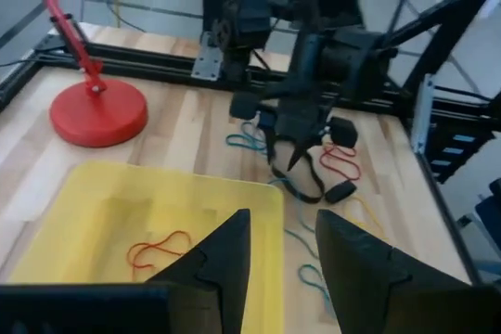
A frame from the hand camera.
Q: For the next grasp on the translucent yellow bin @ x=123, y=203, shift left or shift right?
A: left
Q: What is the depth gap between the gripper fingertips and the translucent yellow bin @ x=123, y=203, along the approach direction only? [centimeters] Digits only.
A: 26.8
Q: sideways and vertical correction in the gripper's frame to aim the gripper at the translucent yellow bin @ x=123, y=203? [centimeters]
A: 19.3 to the left, 12.6 down
